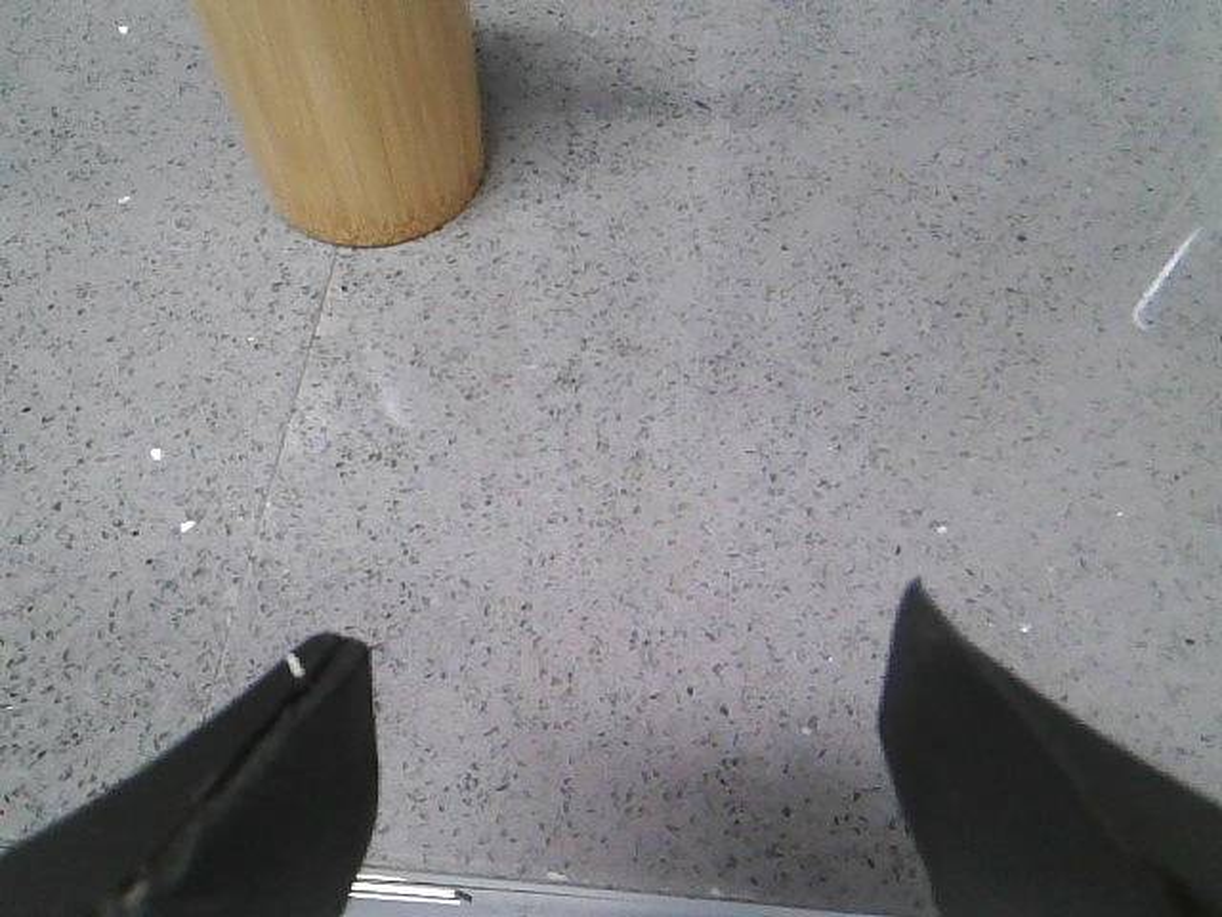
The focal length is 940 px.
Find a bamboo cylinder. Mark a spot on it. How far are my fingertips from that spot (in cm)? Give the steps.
Where the fingertips would meet: at (629, 694), depth ~ 11.7 cm
Bamboo cylinder: at (344, 113), depth ~ 27.9 cm
Ahead = object depth - fingertip depth = 27.9 - 11.7 = 16.2 cm
Right of the fingertips ~ -8.0 cm
Down from the fingertips ~ -12.7 cm
Distance = sqrt(ahead**2 + right**2 + down**2) = sqrt(16.2**2 + (-8.0)**2 + (-12.7)**2) = 22.1 cm
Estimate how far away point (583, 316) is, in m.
0.316
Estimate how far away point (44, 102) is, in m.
0.362
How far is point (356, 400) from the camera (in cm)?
29.9
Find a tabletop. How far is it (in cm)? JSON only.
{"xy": [287, 440], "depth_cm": 29.2}
